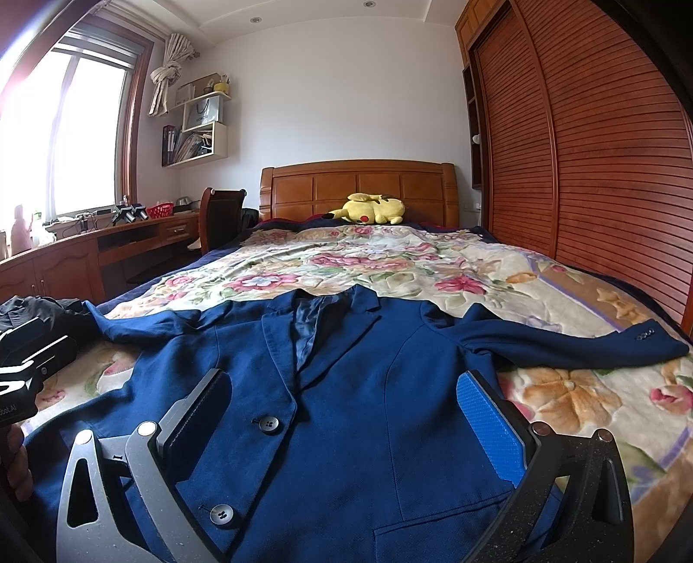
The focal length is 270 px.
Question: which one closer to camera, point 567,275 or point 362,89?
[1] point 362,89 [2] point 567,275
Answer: [2]

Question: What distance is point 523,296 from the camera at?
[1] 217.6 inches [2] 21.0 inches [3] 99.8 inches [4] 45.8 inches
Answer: [2]

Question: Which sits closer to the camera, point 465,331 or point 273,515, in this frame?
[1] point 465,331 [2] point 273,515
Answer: [2]

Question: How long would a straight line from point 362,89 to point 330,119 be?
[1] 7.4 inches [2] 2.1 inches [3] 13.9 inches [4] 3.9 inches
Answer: [3]

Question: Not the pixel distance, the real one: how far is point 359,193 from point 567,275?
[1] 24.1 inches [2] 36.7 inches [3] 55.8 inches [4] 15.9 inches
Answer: [3]

